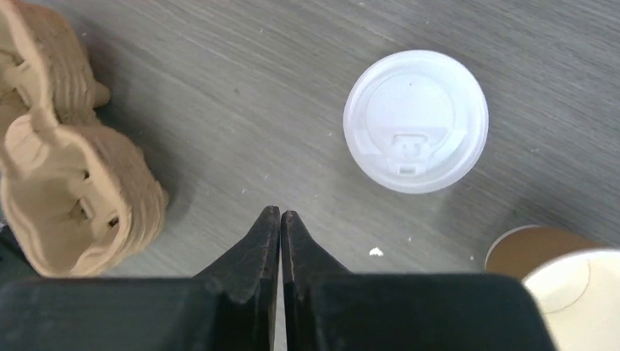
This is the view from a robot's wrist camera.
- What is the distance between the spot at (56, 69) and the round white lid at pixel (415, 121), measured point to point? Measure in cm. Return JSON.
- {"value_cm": 25.2}
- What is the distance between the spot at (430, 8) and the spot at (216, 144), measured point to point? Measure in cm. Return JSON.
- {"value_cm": 19.0}
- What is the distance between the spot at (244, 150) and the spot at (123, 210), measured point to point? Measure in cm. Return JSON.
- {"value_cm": 10.4}
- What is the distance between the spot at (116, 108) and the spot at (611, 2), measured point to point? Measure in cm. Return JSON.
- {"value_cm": 37.3}
